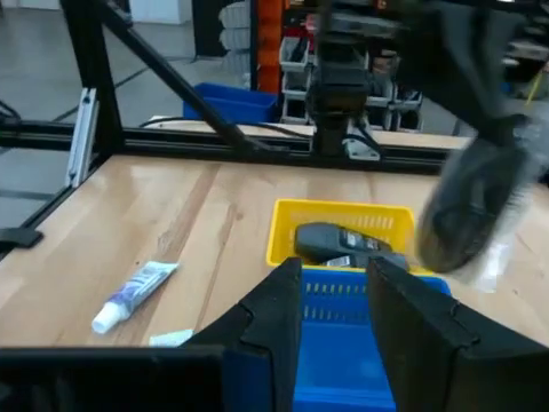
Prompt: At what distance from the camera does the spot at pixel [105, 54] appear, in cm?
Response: Looks like 54.9 cm.

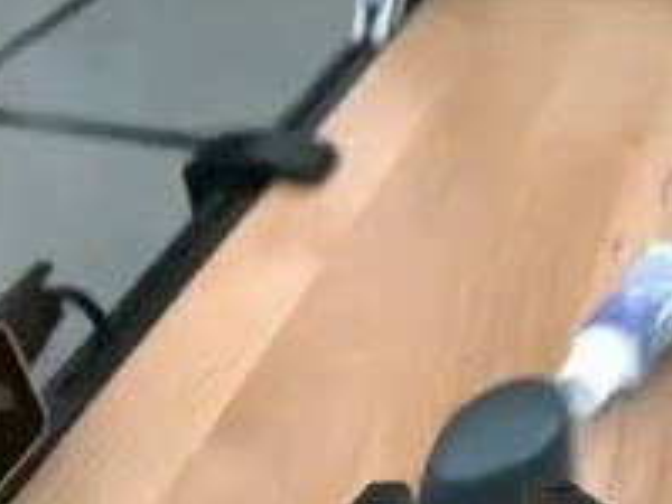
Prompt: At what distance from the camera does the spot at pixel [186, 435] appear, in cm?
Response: Looks like 32.7 cm.

